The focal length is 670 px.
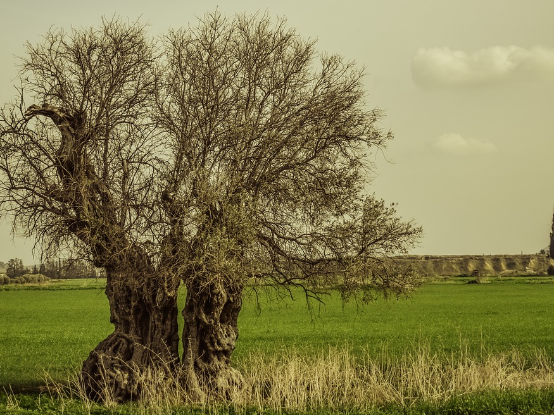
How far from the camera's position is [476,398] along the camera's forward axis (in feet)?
46.5

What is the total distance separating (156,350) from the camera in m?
15.6

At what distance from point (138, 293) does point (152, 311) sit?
1.79ft

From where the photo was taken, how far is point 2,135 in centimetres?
1452

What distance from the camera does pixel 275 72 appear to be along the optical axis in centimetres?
1582

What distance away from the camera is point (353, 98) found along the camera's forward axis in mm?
15926

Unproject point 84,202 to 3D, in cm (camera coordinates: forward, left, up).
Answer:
(1391, 404, 11)

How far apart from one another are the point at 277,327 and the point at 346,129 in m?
24.8

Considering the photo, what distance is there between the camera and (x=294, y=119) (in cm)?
1548

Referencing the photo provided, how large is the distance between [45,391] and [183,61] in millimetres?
9080

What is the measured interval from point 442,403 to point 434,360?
715cm

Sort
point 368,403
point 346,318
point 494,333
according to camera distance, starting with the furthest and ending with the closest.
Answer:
point 346,318 → point 494,333 → point 368,403

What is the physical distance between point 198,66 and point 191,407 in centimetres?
758

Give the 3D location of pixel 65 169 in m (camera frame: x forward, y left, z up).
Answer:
(14.46, 4.61, 0.84)

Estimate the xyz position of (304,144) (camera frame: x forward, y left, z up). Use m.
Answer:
(15.24, -0.62, 1.42)

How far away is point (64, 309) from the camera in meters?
56.2

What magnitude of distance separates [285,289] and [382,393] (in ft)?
10.8

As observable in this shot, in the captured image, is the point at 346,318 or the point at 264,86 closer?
the point at 264,86

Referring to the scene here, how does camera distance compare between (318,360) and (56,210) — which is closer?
(56,210)

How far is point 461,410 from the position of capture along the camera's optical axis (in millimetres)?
13518

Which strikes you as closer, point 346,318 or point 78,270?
point 78,270

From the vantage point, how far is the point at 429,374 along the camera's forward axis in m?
16.5

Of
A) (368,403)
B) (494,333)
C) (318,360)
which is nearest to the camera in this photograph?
(368,403)
